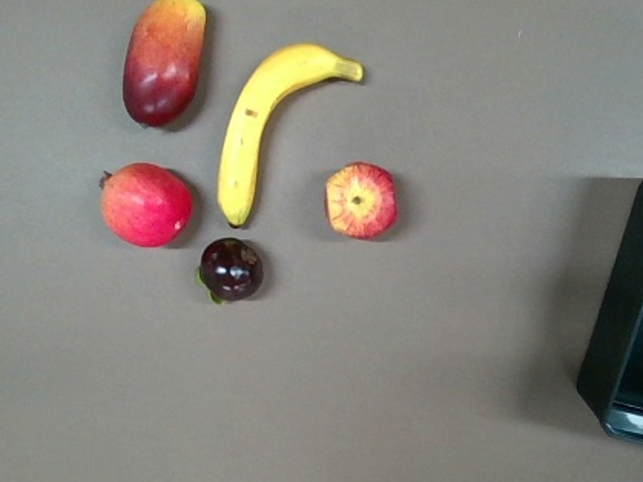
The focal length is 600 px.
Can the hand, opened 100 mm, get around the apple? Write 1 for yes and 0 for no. 1
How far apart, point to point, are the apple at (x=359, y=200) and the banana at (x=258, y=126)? 119 mm.
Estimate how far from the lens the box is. 506 mm.
